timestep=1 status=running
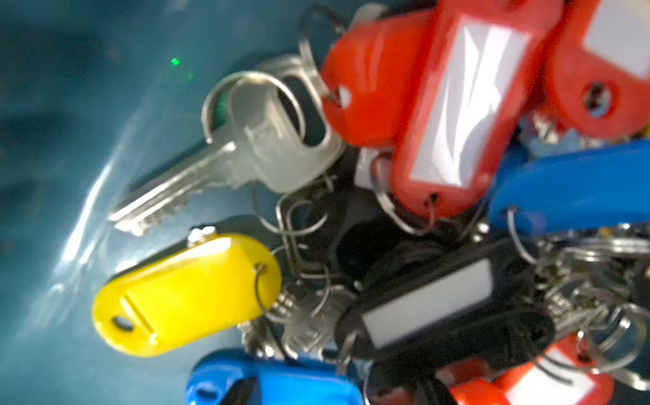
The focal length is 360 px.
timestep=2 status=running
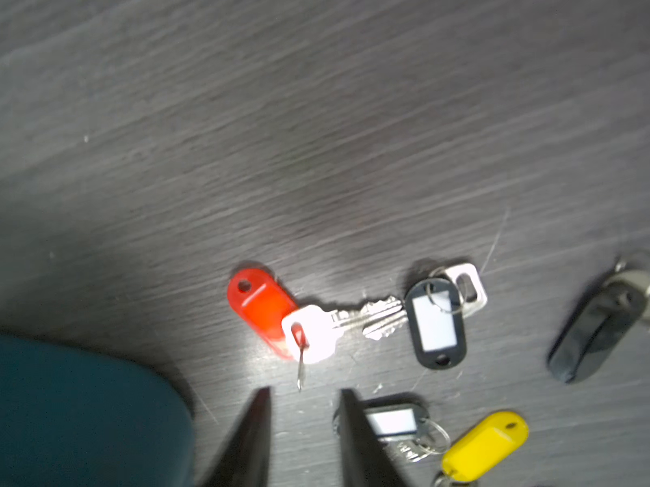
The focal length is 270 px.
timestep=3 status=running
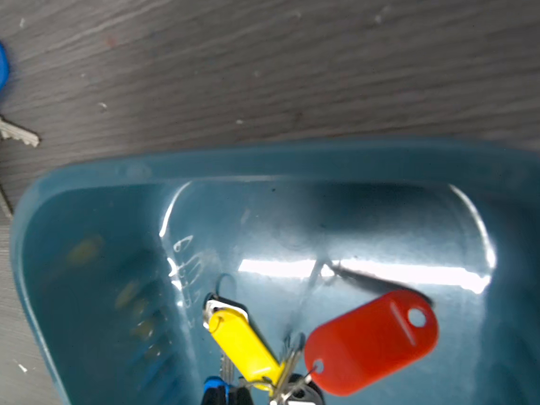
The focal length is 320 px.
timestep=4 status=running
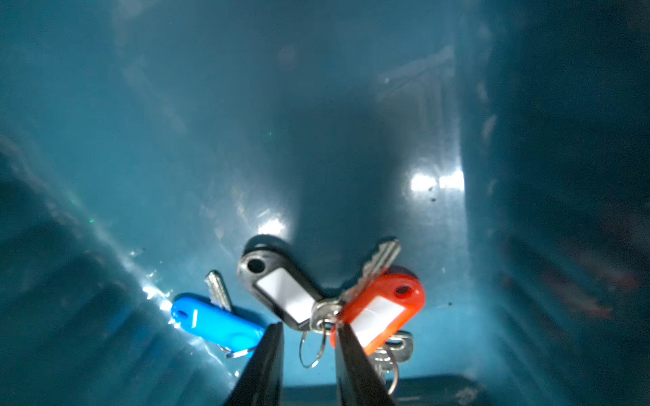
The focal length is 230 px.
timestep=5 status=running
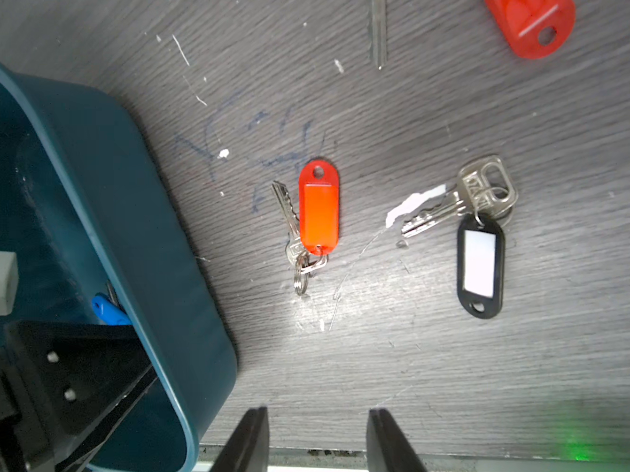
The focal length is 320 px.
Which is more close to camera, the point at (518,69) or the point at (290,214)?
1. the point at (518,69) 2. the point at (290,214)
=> 1
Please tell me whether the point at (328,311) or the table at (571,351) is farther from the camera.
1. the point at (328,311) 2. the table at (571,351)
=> 1
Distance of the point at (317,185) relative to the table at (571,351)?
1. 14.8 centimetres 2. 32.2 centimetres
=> 1
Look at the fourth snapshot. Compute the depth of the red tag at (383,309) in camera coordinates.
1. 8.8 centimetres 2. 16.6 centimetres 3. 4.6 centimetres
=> 1
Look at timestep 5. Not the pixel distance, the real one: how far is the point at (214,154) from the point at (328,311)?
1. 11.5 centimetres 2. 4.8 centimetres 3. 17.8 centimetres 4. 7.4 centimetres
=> 1
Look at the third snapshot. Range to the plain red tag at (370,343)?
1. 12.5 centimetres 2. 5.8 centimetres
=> 1
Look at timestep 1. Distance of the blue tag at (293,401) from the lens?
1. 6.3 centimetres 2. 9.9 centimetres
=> 2
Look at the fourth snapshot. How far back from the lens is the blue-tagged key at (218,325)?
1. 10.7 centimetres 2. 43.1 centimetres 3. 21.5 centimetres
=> 1
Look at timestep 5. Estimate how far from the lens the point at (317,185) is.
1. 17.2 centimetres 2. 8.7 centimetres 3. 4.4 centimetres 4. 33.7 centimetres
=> 1
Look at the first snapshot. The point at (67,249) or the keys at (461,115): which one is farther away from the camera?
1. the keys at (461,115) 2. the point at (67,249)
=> 2
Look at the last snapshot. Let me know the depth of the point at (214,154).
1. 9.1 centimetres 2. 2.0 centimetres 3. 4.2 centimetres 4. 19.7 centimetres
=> 4
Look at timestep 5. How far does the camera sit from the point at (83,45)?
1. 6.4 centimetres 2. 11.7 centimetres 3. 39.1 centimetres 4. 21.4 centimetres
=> 4
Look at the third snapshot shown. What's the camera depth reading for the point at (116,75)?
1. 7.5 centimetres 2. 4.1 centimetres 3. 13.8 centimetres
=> 3
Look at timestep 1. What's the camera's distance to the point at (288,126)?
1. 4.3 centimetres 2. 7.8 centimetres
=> 2
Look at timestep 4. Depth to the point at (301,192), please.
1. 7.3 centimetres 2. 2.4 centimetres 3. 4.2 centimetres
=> 1
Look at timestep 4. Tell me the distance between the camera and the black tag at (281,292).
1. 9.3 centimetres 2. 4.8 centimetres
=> 1
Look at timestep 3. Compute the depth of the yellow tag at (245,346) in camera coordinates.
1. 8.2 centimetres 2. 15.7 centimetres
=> 2
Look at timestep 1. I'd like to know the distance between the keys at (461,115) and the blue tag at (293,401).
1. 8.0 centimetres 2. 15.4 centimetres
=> 1
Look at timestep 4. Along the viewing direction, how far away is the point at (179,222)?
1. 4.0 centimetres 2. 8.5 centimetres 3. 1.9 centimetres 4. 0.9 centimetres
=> 2
